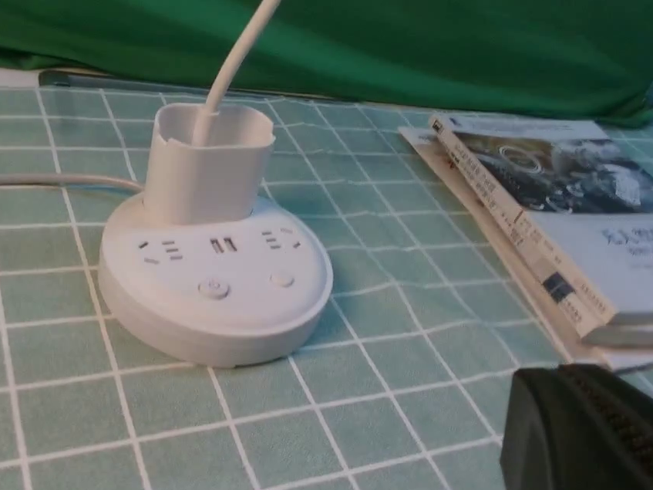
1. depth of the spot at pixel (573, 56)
approx. 0.720 meters
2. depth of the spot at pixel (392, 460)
approx. 0.353 meters
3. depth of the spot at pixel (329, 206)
approx. 0.505 meters
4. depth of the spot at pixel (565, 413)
approx. 0.098 meters
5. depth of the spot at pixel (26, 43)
approx. 0.526 meters
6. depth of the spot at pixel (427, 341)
approx. 0.427 meters
